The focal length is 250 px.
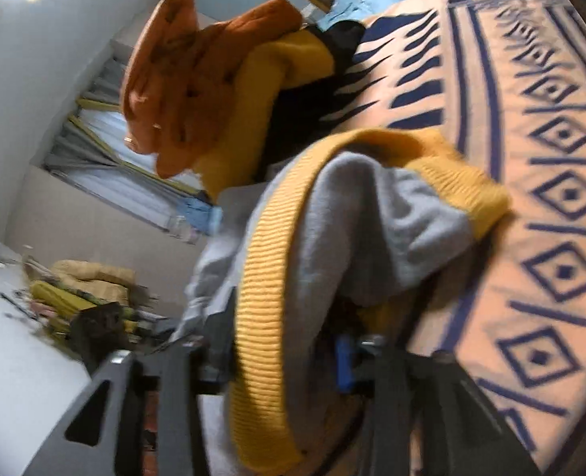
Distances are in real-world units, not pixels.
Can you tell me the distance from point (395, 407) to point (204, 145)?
0.244m

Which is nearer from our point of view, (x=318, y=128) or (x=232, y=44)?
(x=232, y=44)

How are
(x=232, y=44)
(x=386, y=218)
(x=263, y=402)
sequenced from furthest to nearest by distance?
(x=232, y=44)
(x=386, y=218)
(x=263, y=402)

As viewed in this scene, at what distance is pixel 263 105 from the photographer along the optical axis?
8.80 inches

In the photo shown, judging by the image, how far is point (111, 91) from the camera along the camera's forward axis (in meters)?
1.720

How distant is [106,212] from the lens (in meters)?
1.665

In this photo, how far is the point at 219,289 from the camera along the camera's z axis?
0.208 meters

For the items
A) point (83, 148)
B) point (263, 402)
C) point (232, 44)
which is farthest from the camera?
point (83, 148)

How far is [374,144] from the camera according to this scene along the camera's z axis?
10.9 cm

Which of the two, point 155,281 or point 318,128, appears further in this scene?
point 155,281

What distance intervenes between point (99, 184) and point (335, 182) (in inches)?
106.07

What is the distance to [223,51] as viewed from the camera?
18.4cm

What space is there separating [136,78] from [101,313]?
0.866 ft

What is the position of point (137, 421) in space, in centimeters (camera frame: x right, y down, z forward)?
(-4.6, 5.7, 4.8)

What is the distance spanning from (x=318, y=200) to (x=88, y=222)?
229.2 cm

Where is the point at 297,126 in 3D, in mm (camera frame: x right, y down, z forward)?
(6, -127, 260)

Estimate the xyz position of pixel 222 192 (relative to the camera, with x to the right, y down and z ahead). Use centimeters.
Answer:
(-6.9, -4.5, 23.3)

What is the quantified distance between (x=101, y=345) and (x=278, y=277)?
0.855 ft

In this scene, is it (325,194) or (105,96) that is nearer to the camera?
(325,194)

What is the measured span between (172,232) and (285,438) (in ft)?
7.307

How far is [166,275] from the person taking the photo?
2.022 meters

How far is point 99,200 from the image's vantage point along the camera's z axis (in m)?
1.616

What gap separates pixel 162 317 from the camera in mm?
1589
